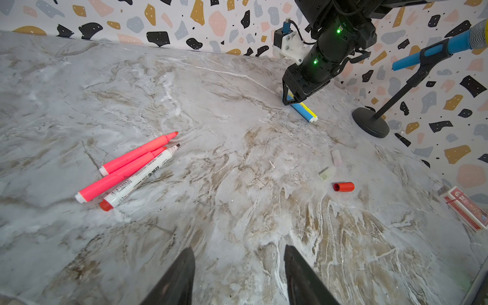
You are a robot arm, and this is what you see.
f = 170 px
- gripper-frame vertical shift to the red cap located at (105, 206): 50 millimeters down
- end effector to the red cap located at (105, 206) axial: 95 millimeters
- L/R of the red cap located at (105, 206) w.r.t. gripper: left
